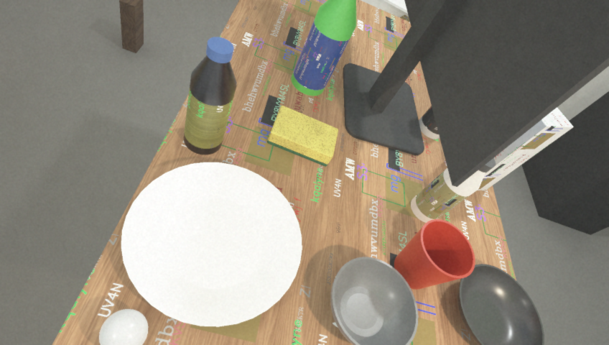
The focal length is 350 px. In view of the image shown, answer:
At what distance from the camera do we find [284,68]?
70.4 cm

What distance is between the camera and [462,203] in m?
0.657

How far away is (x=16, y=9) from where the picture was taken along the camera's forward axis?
1723 millimetres

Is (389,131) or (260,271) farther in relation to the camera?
(389,131)

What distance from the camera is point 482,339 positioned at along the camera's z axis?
50.0 cm

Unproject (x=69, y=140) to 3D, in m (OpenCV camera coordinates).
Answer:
(-0.955, -0.130, 1.434)

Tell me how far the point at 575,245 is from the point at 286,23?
2.320 meters

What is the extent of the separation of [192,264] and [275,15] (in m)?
0.605

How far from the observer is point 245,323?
16.13 inches

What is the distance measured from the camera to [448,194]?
53.6 cm

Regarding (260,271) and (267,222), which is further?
(267,222)

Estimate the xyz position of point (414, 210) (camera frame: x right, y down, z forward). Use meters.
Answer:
(0.185, 0.065, 0.598)

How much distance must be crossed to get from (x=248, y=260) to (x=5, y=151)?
1379mm

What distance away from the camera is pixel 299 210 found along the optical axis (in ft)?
1.720

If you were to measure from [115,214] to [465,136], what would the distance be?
128.4 centimetres

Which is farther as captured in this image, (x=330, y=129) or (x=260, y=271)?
(x=330, y=129)

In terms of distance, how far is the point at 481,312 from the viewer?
527 mm

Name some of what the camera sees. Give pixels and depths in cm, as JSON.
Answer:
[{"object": "sponge", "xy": [303, 136], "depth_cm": 57.3}, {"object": "ball", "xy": [124, 328], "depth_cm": 33.0}, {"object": "cup", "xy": [441, 251], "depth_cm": 51.6}, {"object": "plate", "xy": [211, 244], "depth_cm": 44.5}]
